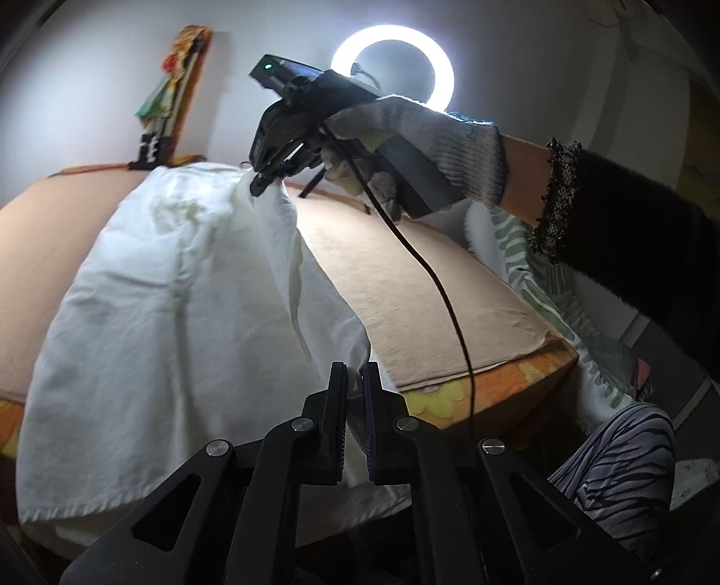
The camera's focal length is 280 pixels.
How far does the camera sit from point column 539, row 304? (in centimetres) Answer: Maybe 61.5 cm.
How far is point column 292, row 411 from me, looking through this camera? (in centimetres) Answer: Its depth is about 15.0 cm.
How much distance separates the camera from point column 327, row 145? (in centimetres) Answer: Estimated at 16.6 cm.
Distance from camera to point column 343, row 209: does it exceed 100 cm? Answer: No
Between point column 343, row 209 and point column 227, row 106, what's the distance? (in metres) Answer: Approximately 0.366 m.
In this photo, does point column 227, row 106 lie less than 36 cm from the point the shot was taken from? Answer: No
